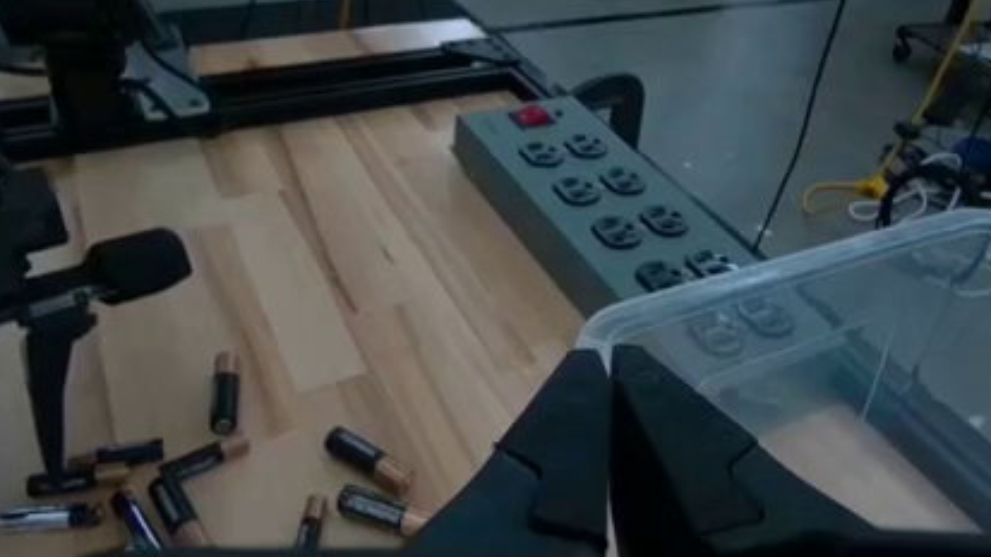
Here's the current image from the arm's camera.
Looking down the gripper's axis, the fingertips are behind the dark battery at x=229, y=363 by 29.0 centimetres.
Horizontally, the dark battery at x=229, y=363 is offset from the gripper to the left.
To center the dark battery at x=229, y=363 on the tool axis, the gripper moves 17.2 centimetres left and 16.1 centimetres down.
